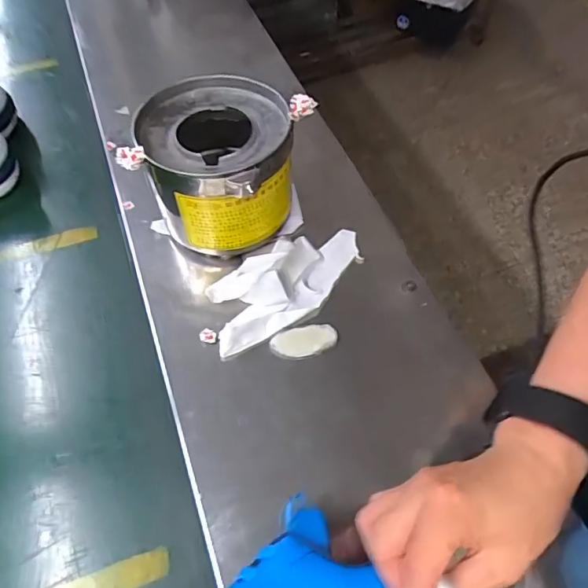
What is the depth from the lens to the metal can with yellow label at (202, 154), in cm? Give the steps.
Opposite edges: (217, 74), (217, 257)
Physical size across the line of sight ~ 18.1 cm
Size in pixels = 257 - 74 = 183 px
Focal length ~ 490 px
Distance from the camera = focal length * physical size / size in pixels = 490 * 18.1 / 183 = 48.5 cm
